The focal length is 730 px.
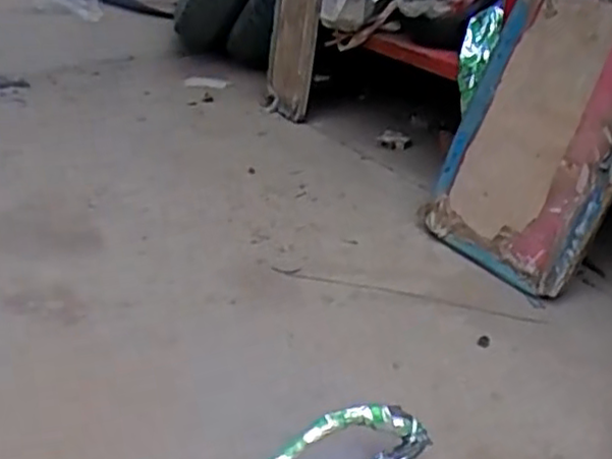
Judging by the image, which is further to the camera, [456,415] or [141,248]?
[141,248]

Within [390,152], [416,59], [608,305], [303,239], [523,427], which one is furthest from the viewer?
[390,152]

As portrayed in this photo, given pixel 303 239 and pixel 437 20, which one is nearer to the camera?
pixel 303 239

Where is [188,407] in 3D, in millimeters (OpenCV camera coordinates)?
(-129, 197, 820)

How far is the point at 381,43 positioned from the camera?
1.336m

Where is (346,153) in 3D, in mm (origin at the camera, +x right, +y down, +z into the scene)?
(80, -150, 1430)

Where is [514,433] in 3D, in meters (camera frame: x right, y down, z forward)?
(0.226, 0.221, 0.785)

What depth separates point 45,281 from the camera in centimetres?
103.9

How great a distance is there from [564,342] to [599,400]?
10.9cm

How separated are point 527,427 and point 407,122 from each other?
0.838m

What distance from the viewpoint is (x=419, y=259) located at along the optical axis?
1.073m

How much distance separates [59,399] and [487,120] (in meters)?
0.688

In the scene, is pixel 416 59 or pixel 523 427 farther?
pixel 416 59

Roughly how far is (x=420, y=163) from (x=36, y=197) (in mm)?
679

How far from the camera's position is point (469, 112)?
1.132 meters

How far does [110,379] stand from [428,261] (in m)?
0.478

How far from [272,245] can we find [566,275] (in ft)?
1.386

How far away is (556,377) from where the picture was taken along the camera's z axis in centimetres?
87.0

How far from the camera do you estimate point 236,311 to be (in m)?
0.937

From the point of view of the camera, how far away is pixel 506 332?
93.7 centimetres

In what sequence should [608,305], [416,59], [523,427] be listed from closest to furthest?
[523,427] → [608,305] → [416,59]

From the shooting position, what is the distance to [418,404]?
80.0 cm

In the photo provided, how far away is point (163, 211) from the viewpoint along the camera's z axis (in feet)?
3.832
